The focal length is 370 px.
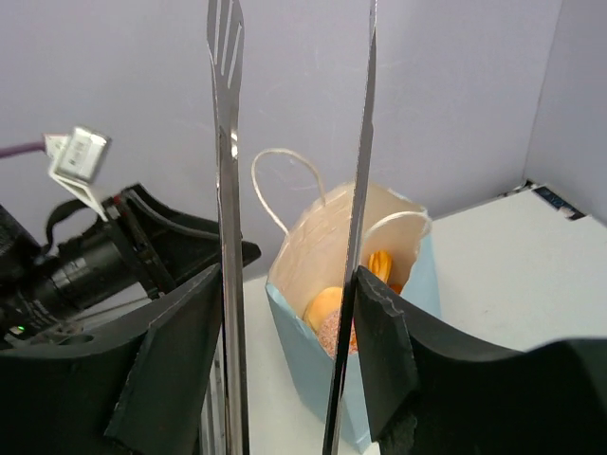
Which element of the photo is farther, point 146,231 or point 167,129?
point 167,129

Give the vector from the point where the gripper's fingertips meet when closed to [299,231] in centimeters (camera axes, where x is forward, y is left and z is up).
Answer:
(27.3, -0.1, 1.8)

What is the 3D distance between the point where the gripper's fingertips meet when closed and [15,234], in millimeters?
244

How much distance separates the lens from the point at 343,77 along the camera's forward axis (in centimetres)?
58.3

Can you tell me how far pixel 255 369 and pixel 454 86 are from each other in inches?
23.11

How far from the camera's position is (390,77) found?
1.977ft

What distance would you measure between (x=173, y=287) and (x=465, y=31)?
0.591 meters

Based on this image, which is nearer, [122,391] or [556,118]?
[122,391]

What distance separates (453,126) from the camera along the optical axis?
693mm

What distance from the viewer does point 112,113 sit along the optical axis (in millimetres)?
529

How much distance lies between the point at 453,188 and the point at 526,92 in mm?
218

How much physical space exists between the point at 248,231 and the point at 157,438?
0.643 meters

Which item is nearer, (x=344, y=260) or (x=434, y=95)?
(x=344, y=260)

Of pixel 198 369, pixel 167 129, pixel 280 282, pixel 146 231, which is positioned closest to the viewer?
pixel 198 369

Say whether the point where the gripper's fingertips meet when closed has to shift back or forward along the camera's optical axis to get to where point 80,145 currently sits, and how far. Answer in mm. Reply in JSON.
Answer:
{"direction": "forward", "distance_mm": 135}

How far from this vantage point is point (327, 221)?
452 millimetres

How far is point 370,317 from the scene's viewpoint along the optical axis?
109 millimetres

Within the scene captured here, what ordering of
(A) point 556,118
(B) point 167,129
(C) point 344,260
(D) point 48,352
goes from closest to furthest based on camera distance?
(D) point 48,352 < (C) point 344,260 < (B) point 167,129 < (A) point 556,118

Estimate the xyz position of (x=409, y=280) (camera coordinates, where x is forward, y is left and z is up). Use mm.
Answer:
(342, -97, -43)

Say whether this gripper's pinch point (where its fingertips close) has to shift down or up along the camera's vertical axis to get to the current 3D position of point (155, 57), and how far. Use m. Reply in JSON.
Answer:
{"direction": "up", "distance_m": 0.256}

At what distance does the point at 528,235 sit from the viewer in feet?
2.240

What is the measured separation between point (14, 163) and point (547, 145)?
0.936 metres

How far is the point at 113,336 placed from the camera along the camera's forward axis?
7.7 cm

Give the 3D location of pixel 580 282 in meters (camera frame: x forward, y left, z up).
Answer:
(0.589, -0.444, -0.080)

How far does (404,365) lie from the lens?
73 mm

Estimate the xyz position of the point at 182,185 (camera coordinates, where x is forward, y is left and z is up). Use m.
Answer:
(0.626, 0.205, 0.081)

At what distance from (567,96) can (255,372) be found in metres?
0.718
